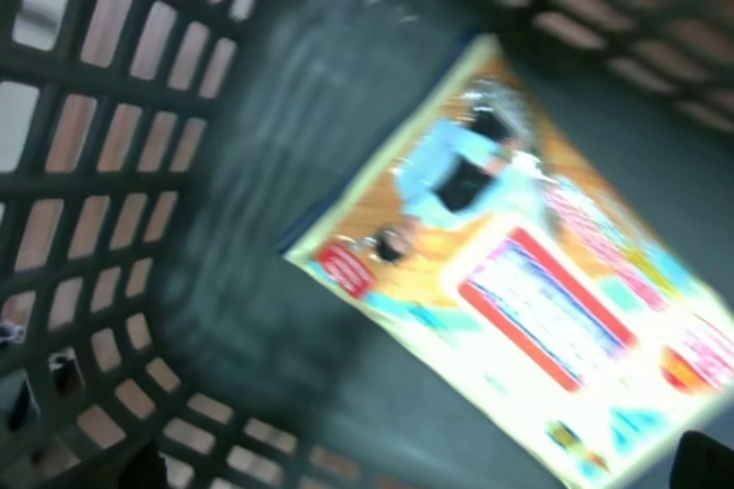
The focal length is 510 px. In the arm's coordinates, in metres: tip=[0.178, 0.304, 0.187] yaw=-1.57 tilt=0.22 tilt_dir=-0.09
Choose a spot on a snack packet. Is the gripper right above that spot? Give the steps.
Snack packet: at (478, 242)
Where the gripper would land: (411, 277)
Offset right in the picture ≈ 0.032 m
Offset up in the picture ≈ 0.017 m
Picture right, in the arm's axes = (cos(yaw), sin(yaw)) = (cos(-1.57), sin(-1.57)) = (0.001, -1.000)
Picture up, in the arm's axes = (-sin(yaw), cos(yaw)) = (1.000, 0.001)
Move = offset right × picture right + offset up × picture up = 0.032 × (0.001, -1.000) + 0.017 × (1.000, 0.001) = (0.017, -0.032) m
Target = tip + move = (0.178, 0.304) + (0.017, -0.032) = (0.195, 0.272) m
Distance to move = √(0.017² + (-0.032)²) = 0.036 m
Lined up (within 0.02 m)? 0.036 ≥ 0.02, so no
